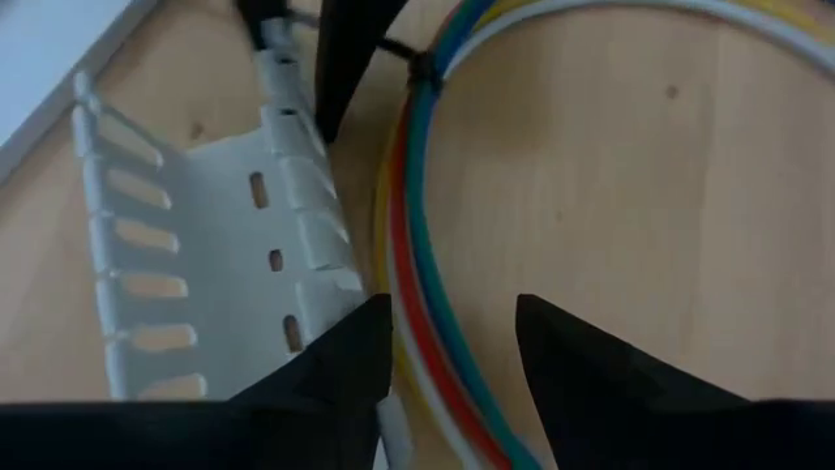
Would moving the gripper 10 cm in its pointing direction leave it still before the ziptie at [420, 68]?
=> No.
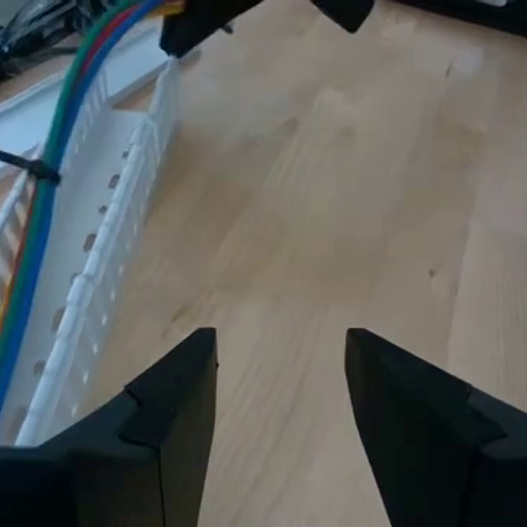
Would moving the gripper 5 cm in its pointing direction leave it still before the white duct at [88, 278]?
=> Yes.
